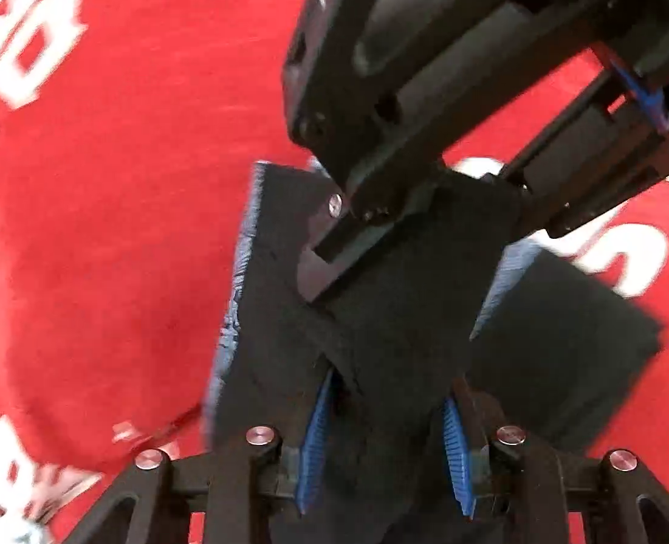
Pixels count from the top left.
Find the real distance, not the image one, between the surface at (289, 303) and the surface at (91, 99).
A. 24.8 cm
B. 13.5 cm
A
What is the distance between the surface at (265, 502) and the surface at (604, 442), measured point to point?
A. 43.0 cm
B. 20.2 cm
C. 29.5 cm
B
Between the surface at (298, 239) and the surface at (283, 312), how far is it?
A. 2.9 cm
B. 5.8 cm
A
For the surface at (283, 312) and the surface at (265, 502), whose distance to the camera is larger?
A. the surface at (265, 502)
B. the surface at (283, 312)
B
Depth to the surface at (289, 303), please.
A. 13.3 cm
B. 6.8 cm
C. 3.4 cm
A
